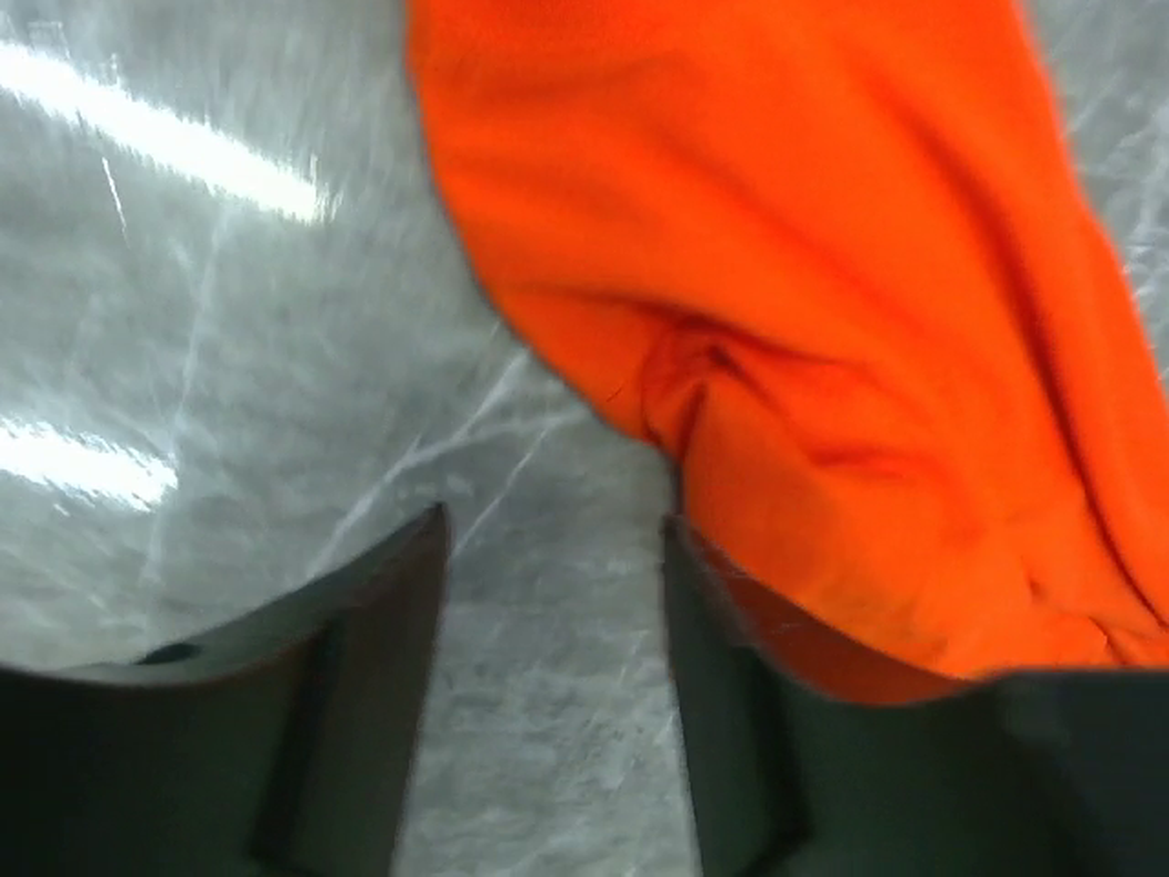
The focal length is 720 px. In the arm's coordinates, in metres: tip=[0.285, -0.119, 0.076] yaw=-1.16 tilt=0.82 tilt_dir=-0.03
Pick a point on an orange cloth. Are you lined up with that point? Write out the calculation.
Orange cloth: at (822, 311)
Where the gripper would land if it went straight down: (469, 470)
Error right in the picture: about 0.100 m
Error up in the picture: about 0.046 m
Picture right, in the arm's axes = (cos(yaw), sin(yaw)) = (cos(-1.16), sin(-1.16)) = (0.399, -0.917)
Picture up, in the arm's axes = (-sin(yaw), cos(yaw)) = (0.917, 0.399)
Move = error right * picture right + error up * picture up = 0.100 * (0.399, -0.917) + 0.046 * (0.917, 0.399) = (0.082, -0.073) m
Goal = tip + move = (0.285, -0.119) + (0.082, -0.073) = (0.367, -0.192) m
Length of the move = sqrt(0.082^2 + (-0.073)^2) = 0.110 m
Lined up (within 0.02 m)? 0.110 >= 0.02, so no
